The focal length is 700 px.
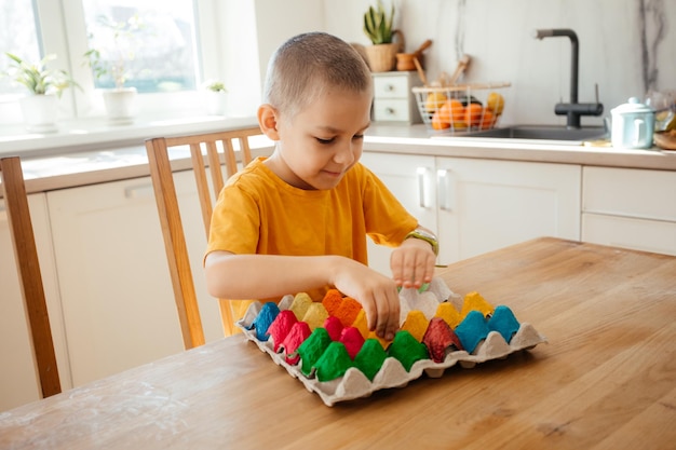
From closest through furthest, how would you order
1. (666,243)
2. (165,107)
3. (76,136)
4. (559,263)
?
1. (559,263)
2. (666,243)
3. (76,136)
4. (165,107)

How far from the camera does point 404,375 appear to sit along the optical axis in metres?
0.67

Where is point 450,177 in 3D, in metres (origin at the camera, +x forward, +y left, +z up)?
(2.23, -0.36, 0.15)

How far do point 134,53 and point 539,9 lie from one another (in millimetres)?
1575

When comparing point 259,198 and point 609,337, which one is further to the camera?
point 259,198

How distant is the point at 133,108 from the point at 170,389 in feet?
7.26

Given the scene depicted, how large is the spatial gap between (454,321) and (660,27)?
186cm

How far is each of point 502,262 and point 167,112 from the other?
215 cm

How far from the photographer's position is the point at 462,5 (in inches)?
108

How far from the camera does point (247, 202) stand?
43.3 inches

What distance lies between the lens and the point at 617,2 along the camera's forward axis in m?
2.32

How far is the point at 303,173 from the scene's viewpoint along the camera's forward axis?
3.54ft

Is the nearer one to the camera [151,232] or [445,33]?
[151,232]

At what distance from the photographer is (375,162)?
8.02 ft

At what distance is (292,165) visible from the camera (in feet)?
3.61

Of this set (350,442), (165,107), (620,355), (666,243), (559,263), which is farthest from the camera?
(165,107)

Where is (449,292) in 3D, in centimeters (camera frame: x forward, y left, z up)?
(90, -14, -9)

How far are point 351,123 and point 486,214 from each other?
4.11ft

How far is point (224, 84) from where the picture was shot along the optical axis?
118 inches

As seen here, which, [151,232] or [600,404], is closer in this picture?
[600,404]

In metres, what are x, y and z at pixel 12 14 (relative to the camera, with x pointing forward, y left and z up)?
(2.47, 1.16, 0.75)

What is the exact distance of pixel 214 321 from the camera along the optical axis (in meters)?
2.20

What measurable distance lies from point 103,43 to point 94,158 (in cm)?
70
